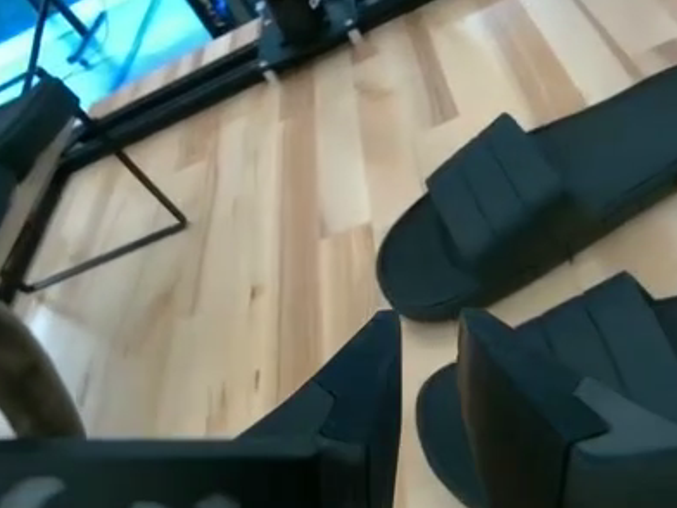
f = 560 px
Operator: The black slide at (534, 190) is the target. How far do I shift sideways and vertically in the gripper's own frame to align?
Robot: 7.0 centimetres right, then 2.3 centimetres down
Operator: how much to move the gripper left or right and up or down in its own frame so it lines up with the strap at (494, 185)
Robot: 5.2 centimetres right, then 2.5 centimetres down
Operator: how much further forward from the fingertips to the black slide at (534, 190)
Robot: About 19.2 centimetres
